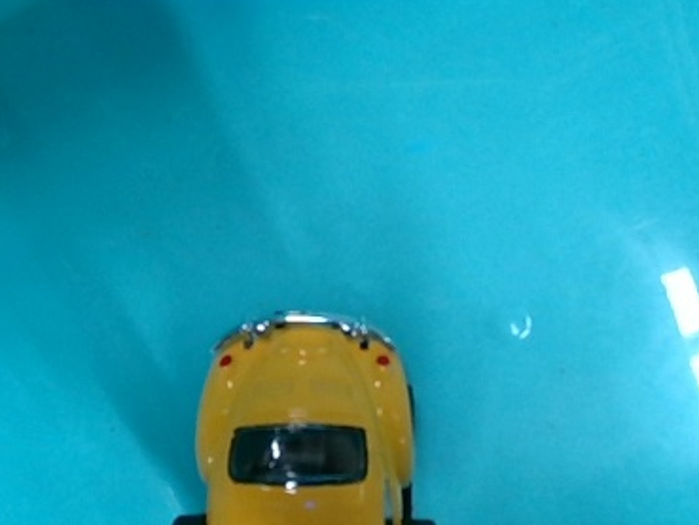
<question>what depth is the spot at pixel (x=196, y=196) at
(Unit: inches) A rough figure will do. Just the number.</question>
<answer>7</answer>
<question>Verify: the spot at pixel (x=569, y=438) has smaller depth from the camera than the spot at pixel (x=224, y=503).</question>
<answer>no</answer>
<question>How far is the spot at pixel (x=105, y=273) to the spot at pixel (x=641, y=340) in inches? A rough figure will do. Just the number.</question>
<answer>5</answer>
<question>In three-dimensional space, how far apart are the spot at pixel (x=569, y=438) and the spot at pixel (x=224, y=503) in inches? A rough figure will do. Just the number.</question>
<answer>3</answer>
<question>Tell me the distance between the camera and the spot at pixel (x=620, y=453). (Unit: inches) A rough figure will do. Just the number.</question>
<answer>7</answer>
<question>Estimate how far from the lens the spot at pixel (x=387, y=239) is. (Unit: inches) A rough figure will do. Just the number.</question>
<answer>7</answer>
